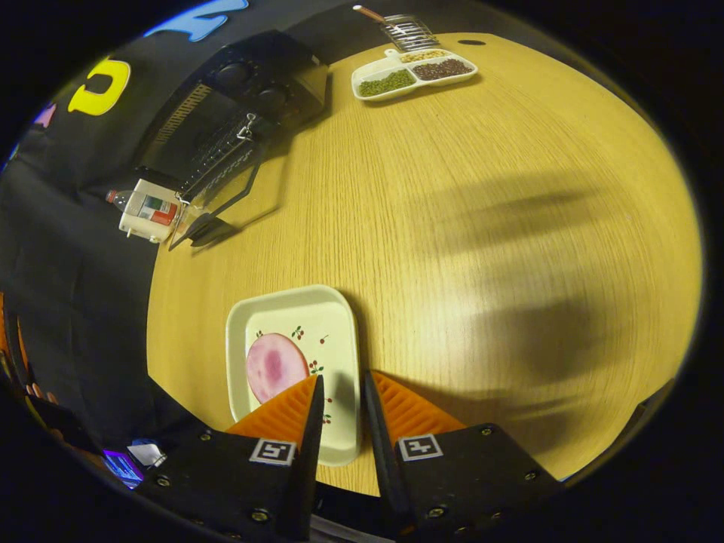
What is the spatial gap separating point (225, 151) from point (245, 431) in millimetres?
341

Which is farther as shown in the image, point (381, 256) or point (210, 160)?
point (210, 160)

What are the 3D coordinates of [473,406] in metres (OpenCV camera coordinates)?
(0.065, 0.084, 0.106)

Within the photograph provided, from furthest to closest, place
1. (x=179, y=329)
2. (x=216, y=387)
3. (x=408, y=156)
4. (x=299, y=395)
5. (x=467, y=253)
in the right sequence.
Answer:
(x=179, y=329) → (x=216, y=387) → (x=408, y=156) → (x=467, y=253) → (x=299, y=395)

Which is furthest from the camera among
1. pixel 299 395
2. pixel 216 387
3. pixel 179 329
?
pixel 179 329

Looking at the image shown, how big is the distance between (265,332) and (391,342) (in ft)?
0.370

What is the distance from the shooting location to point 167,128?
0.683 ft

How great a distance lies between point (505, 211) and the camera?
128mm

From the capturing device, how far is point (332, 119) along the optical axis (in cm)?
24.8

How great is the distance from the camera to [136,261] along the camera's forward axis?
502 millimetres

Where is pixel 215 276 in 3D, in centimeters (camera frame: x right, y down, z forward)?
(-19.3, 0.7, 27.9)

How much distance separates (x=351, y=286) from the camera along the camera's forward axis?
0.555ft

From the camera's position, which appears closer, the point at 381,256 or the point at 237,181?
the point at 381,256

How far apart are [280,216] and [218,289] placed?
0.135 metres

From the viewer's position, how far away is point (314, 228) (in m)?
0.205

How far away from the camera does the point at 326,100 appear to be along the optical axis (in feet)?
0.896

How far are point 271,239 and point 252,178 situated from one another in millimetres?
74

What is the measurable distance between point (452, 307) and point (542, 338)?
0.193 ft

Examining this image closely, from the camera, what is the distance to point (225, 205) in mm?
212

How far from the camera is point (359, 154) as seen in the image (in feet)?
0.671

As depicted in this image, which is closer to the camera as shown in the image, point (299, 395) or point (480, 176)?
point (299, 395)

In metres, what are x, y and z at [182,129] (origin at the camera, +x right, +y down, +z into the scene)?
(-0.277, -0.265, 0.241)

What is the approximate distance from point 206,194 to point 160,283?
1.156 ft
